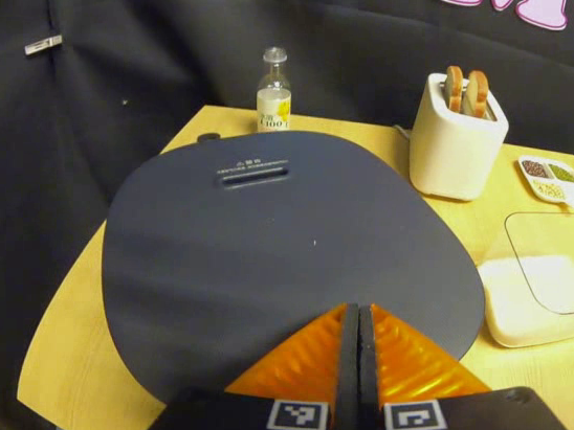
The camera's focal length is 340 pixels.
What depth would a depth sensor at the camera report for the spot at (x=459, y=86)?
The distance between the lens and the spot at (x=459, y=86) is 0.413 m.

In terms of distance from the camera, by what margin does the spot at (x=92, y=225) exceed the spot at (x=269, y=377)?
The difference in camera distance, the spot at (x=92, y=225) minus the spot at (x=269, y=377), is 0.741 m.

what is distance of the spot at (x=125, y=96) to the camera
The spot at (x=125, y=96) appears at a camera distance of 0.709 m.

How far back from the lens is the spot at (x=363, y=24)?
The distance between the camera and the spot at (x=363, y=24) comes out to 0.563 m.

